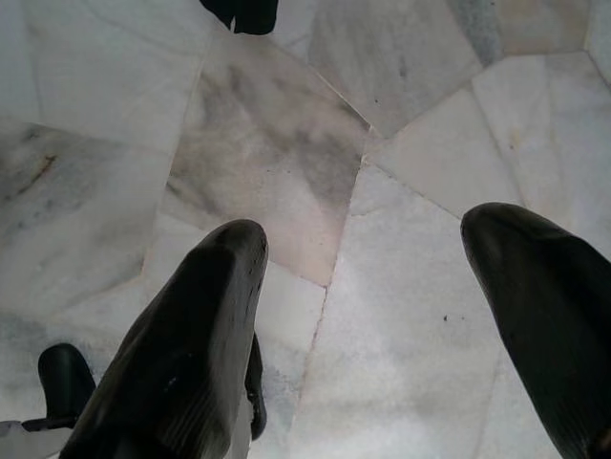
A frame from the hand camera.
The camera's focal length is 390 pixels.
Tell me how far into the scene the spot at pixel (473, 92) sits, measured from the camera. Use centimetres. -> Around 68.6 centimetres
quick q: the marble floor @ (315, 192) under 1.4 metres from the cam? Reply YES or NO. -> YES
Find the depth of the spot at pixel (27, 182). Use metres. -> Around 0.620 metres
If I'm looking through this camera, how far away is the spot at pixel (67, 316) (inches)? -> Around 24.3 inches
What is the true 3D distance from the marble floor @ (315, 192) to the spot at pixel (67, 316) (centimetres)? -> Around 44.8 centimetres
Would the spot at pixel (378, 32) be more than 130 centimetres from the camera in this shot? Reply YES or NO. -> NO
